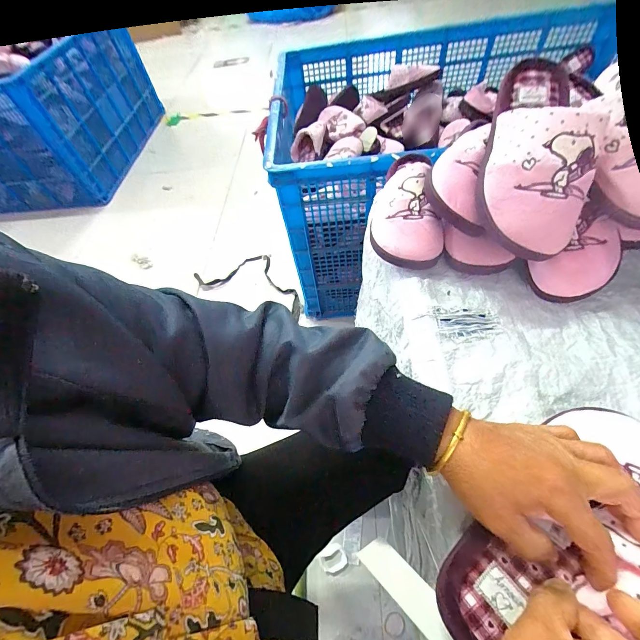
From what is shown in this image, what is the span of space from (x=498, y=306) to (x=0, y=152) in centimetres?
182.6

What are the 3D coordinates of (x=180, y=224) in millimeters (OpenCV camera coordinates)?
(-655, -447, 1520)

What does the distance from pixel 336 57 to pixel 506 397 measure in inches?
44.89

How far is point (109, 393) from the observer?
0.589ft

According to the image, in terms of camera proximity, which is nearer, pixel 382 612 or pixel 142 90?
pixel 382 612

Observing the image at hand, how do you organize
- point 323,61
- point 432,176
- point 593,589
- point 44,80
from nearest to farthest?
point 593,589
point 432,176
point 323,61
point 44,80

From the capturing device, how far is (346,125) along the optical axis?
92.7cm

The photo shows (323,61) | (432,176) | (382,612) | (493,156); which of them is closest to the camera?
(493,156)

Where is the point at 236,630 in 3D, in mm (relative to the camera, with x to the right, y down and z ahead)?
(-54, 200, 209)

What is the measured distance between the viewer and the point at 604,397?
0.343m

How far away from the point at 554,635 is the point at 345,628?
2.041 feet

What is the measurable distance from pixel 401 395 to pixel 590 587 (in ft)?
0.617

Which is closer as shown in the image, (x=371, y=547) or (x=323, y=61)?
(x=371, y=547)

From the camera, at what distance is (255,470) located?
0.444 metres

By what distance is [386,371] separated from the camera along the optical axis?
28.2 cm

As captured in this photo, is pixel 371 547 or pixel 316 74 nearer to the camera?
pixel 371 547

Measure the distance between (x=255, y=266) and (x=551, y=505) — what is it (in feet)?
3.754

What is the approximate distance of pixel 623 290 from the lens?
1.332 ft

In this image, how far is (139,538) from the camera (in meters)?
0.181

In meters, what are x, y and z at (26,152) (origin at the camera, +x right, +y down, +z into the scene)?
(-1.131, -0.646, 1.248)

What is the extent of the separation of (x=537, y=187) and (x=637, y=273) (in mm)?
214

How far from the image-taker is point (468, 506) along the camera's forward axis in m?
0.248

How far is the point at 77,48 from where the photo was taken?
1316mm
